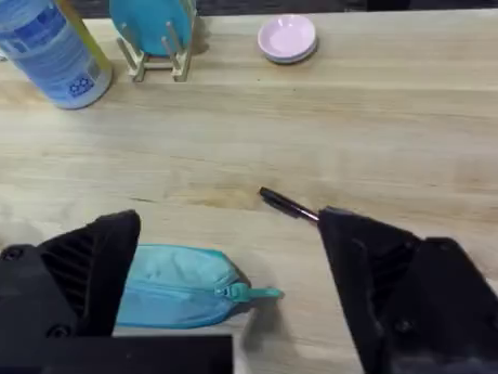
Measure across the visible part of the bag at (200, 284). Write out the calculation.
Real span ~ 7.8 cm
Edges: (198, 326), (202, 248)
Span in pixels = sqrt((202 - 198)**2 + (326 - 248)**2) = 78 px
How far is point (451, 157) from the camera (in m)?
0.447
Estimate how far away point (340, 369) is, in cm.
38.4
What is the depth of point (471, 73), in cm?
48.6
